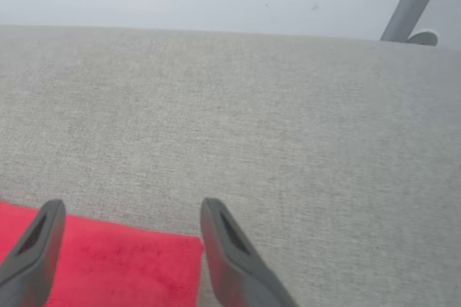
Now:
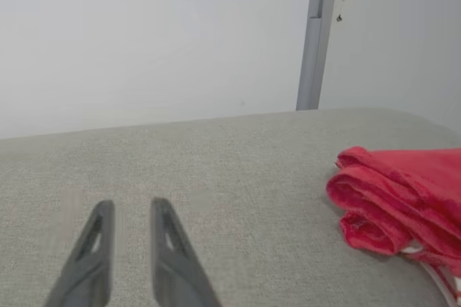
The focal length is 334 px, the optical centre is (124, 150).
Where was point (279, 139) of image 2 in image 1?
[351, 106]
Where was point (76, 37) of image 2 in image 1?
out of view
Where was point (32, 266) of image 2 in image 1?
out of view
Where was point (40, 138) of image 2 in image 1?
[23, 43]
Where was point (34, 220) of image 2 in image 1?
out of view
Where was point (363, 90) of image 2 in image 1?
out of view
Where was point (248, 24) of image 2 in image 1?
out of view
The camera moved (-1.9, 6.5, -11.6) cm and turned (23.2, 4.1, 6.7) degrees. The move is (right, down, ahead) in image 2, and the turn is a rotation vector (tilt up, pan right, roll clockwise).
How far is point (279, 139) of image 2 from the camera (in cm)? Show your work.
In image 1: (351, 106)
Lens distortion: small
With the camera's turn undone = (351, 106) rotated by (-23.2, -4.1, -6.7) degrees = (322, 218)
Parallax in y = 218 − 139 = 79 px
Pixels from centre = 218 − 150 = 68 px
Depth = (focal length × move down − pixels from centre × move ahead) ÷ parallax = (334 × 6.5 − 68 × (-11.6)) ÷ 79 = (2171 − (-788.8)) ÷ 79 = 2959.8 ÷ 79 = 37.5 cm
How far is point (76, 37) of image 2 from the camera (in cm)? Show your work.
In image 1: out of view, so can't triangulate
Depth by eye ≈ 58.6 cm
